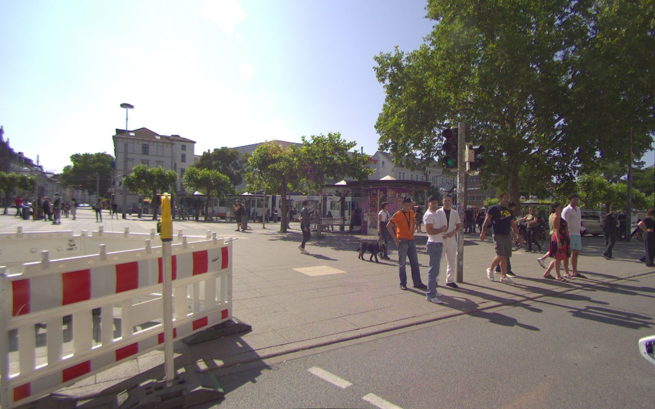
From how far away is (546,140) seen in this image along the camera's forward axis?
67.2ft

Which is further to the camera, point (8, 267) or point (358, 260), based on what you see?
point (358, 260)

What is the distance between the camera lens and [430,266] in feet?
18.4

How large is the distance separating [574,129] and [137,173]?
36672 millimetres

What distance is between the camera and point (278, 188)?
19.6 m

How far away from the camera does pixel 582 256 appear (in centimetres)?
1127

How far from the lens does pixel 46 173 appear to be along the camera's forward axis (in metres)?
26.2

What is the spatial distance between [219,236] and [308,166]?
5097 millimetres

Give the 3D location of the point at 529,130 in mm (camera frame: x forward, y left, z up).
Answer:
(18931, -11243, 4141)

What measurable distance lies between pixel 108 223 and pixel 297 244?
14.8 m

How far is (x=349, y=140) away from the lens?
1596 centimetres

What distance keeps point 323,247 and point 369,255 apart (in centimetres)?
251

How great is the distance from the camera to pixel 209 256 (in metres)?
3.99

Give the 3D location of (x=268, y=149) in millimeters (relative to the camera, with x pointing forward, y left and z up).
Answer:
(17603, 3200, 2895)

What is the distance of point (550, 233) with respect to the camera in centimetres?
755

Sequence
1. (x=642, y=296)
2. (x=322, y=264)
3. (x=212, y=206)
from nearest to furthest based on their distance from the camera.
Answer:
1. (x=642, y=296)
2. (x=322, y=264)
3. (x=212, y=206)

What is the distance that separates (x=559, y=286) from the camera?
6.86 meters

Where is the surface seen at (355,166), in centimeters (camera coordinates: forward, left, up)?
(1464, -110, 172)

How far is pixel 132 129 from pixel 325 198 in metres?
62.5

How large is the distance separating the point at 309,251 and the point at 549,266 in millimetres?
6838

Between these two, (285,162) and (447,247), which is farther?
(285,162)

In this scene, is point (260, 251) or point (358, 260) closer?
point (358, 260)

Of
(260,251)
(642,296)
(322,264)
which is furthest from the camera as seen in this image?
(260,251)
